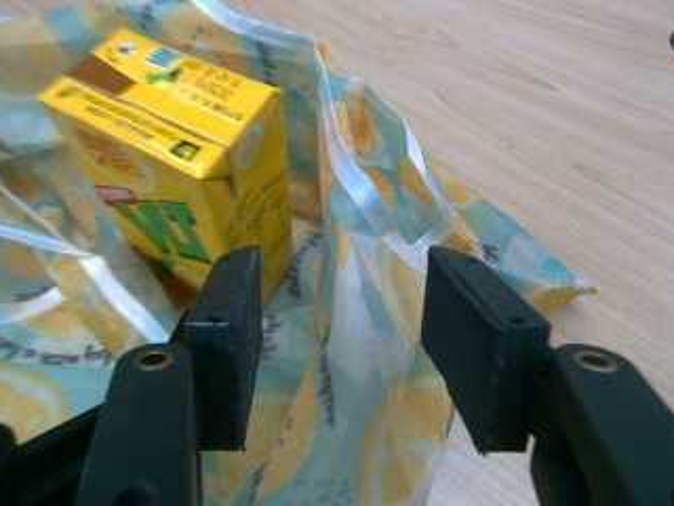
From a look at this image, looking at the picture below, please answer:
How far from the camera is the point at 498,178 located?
253 mm

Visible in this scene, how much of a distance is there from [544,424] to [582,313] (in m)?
0.161

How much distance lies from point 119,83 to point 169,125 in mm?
24

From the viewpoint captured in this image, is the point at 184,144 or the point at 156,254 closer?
the point at 184,144

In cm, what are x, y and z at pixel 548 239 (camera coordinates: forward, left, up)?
(23.3, -10.4, 0.7)

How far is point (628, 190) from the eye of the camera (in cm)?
25.1

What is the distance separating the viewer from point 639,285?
221 millimetres

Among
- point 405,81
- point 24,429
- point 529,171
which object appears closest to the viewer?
point 24,429

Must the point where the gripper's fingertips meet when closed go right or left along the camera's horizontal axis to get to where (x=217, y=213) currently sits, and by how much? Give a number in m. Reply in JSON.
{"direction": "left", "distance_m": 0.036}

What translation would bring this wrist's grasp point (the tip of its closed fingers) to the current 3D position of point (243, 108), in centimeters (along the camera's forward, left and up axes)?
(1.4, 2.7, 4.9)

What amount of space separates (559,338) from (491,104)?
14.9 centimetres

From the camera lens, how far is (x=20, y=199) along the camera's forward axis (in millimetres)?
218

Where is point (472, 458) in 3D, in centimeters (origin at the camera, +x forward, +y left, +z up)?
(17.9, -5.2, -7.9)

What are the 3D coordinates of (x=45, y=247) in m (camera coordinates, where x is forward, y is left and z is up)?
(0.198, 0.133, 0.002)

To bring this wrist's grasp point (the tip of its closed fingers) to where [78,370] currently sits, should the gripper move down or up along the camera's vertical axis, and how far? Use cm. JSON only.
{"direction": "down", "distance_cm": 4.1}

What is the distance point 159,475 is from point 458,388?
0.186 ft

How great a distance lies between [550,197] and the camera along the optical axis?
247mm

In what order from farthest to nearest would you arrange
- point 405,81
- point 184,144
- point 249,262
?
point 405,81
point 184,144
point 249,262

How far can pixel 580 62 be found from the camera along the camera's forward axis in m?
0.307

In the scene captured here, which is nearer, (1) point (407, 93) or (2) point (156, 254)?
(2) point (156, 254)

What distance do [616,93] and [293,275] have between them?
0.231 meters

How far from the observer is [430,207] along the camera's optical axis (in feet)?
0.670

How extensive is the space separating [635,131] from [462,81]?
0.334ft

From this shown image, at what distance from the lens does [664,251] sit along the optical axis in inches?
9.12

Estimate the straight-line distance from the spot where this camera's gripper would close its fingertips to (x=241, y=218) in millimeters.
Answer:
52

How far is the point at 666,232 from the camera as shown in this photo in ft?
0.780

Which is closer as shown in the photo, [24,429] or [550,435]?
[550,435]
